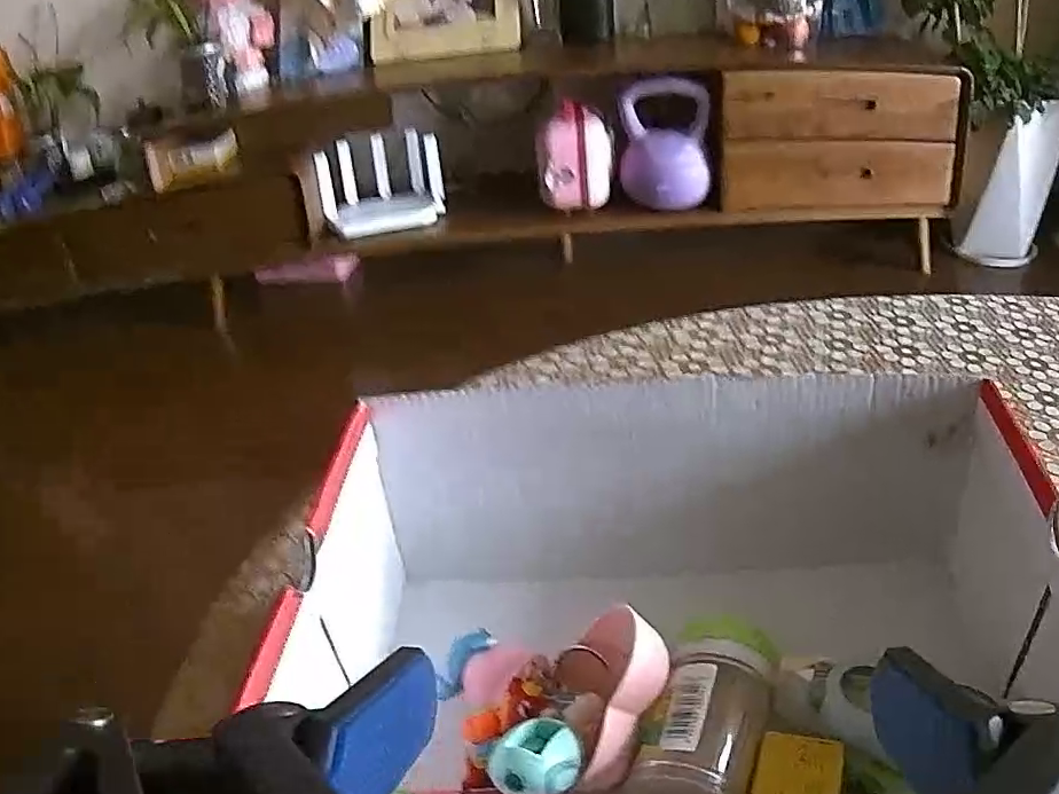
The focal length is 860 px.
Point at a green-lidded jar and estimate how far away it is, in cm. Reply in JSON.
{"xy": [699, 734], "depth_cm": 29.2}
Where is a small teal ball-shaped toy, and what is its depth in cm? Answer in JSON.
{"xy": [534, 761], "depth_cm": 27.9}
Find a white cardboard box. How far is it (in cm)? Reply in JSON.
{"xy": [859, 517], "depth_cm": 39.9}
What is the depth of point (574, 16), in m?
1.644
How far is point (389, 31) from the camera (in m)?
1.636
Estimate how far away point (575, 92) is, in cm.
165.1
